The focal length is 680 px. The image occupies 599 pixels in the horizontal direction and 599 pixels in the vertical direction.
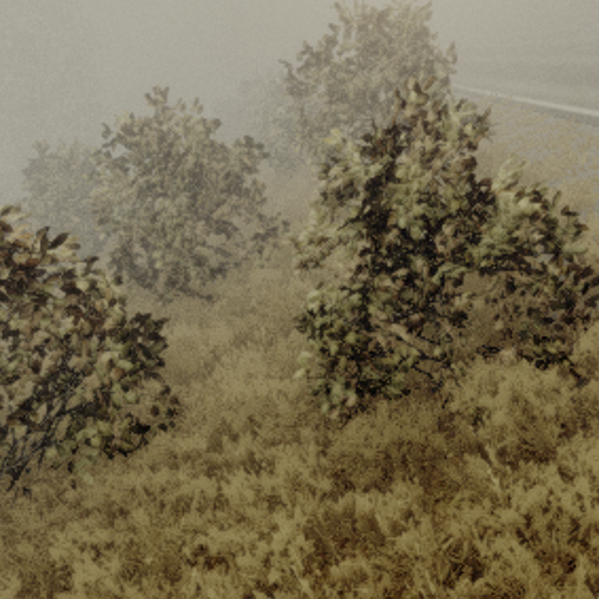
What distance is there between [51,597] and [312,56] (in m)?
11.0

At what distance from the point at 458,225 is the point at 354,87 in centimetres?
808

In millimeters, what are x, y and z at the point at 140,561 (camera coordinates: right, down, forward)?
(-1298, 2138, 5146)

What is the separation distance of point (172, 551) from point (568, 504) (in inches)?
109

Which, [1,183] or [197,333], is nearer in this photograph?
[197,333]

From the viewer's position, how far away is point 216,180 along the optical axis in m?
12.5

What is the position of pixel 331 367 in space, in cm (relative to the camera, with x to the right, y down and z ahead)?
(25, 60, 575)

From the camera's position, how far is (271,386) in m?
6.59

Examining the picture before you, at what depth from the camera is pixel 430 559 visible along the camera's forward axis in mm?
3996

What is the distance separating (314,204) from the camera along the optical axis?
6.39 m

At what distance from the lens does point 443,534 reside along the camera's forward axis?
12.7 ft

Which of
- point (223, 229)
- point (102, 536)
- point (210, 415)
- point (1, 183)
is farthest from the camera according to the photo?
point (1, 183)

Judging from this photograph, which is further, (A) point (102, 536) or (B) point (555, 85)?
(B) point (555, 85)

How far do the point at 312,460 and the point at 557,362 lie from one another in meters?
2.12

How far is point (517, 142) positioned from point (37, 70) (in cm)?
3388

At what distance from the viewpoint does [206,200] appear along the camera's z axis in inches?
496

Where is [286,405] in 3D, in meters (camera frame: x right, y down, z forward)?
(-0.13, 0.99, 6.14)

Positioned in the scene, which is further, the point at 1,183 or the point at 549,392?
the point at 1,183

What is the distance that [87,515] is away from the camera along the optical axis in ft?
20.6

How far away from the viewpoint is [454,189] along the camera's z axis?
5.57 metres

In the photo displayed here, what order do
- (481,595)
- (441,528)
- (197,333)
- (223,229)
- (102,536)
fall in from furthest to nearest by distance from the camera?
(223,229), (197,333), (102,536), (441,528), (481,595)

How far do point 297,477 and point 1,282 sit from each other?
276cm
